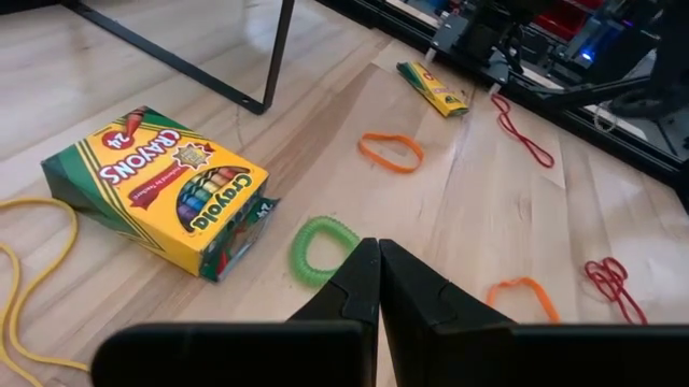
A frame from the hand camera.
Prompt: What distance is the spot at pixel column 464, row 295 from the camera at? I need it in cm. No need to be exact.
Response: 7 cm

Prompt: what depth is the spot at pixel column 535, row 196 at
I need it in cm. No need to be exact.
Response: 37 cm

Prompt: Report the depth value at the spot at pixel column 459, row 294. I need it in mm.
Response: 68 mm

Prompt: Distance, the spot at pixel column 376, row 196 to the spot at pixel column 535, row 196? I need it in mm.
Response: 195 mm

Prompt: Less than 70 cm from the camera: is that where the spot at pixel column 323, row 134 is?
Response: Yes

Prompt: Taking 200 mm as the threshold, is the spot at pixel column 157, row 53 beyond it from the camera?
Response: Yes

